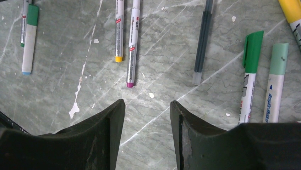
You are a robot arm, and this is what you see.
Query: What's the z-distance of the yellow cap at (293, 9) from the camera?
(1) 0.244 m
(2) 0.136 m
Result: 2
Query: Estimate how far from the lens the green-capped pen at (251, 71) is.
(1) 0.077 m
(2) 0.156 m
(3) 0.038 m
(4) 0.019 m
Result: 2
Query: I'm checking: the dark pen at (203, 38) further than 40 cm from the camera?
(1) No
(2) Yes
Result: 1
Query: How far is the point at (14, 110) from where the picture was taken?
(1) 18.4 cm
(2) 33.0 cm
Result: 2
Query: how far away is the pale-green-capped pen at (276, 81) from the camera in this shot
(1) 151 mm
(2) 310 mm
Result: 1
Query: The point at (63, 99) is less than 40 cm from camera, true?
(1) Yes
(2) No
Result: 1
